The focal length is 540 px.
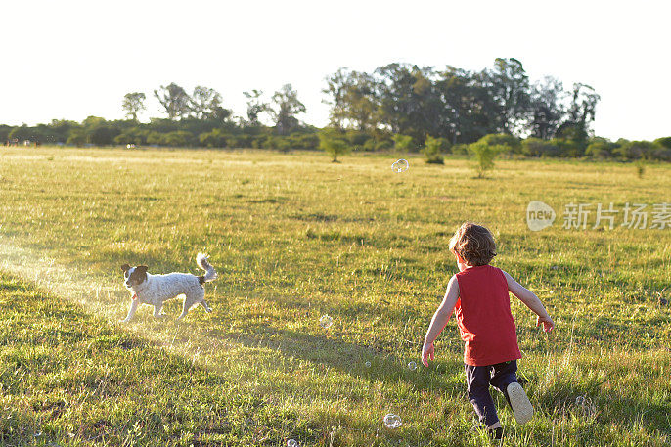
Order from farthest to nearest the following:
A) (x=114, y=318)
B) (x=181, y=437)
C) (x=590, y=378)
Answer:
(x=114, y=318) → (x=590, y=378) → (x=181, y=437)

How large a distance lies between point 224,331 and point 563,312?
17.2 feet

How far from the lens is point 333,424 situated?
14.8ft

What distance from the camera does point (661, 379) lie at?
5.53 m

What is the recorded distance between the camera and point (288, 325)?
7181mm

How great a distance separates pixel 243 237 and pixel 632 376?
948cm

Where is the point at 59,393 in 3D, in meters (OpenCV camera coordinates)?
(-2.46, 1.51, 4.88)

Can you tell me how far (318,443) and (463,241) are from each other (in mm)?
1990

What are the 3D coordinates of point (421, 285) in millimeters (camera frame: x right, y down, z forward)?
(1572, 1129, 9809)

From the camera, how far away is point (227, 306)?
792cm

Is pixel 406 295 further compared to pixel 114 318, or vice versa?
pixel 406 295

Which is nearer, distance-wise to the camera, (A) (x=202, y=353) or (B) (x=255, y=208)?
(A) (x=202, y=353)

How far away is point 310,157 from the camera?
7296 centimetres

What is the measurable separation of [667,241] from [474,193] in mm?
11724

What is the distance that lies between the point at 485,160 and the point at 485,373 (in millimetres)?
37958

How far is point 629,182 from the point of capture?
37021mm

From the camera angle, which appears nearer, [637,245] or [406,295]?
[406,295]

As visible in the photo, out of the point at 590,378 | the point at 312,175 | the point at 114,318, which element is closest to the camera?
the point at 590,378

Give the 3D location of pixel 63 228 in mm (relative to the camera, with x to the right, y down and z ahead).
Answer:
(-6751, 118, 13526)

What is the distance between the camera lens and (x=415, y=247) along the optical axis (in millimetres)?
13026

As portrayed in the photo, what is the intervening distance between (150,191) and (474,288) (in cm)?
2091

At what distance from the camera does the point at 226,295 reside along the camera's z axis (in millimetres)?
8481

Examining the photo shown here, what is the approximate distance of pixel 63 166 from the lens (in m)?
36.2
